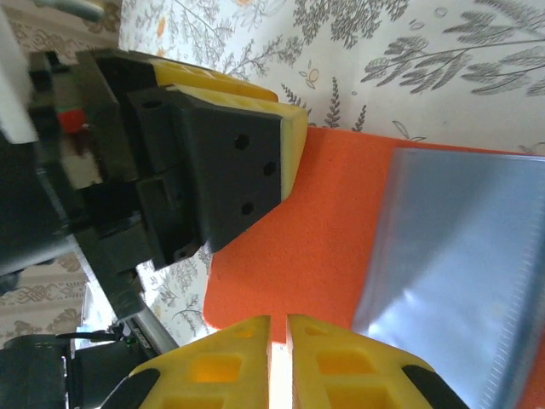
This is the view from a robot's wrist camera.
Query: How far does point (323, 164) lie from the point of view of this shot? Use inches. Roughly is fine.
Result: It's about 6 in away.
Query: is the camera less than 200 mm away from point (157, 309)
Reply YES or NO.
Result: NO
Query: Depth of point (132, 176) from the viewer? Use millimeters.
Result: I'd estimate 98 mm.
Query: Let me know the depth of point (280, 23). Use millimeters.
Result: Looks like 217 mm.
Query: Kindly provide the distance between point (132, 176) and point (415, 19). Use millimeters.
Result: Roughly 137 mm.
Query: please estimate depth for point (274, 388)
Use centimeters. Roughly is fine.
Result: Estimated at 21 cm.
